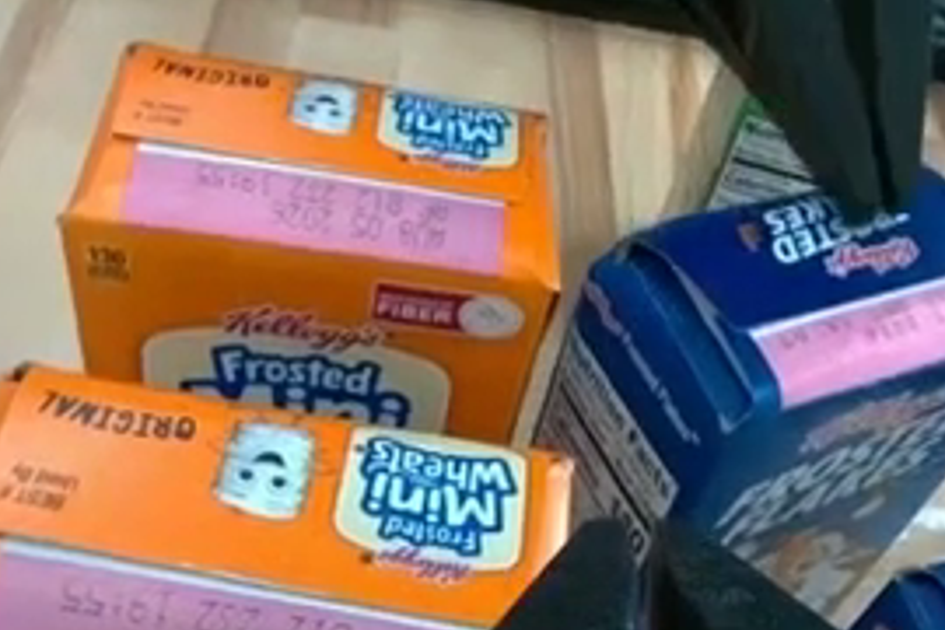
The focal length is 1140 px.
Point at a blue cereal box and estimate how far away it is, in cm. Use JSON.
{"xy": [806, 348], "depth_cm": 17.2}
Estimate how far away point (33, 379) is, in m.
0.133
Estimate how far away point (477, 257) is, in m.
0.169
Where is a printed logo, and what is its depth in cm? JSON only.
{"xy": [446, 131], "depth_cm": 18.0}
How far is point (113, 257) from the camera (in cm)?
16.6
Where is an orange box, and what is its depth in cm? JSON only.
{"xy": [306, 222], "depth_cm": 16.6}
